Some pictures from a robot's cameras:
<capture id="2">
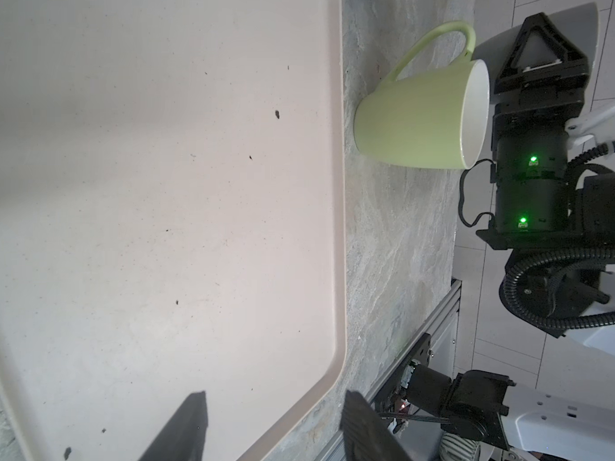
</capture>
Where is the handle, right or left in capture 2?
right
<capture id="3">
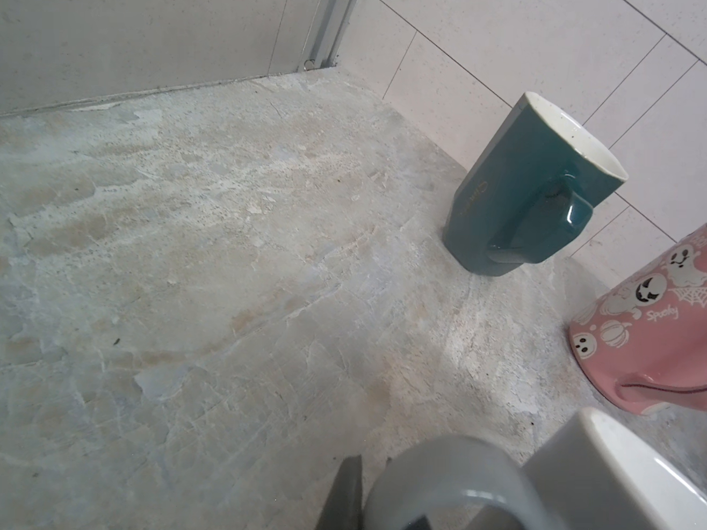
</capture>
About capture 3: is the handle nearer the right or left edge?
right
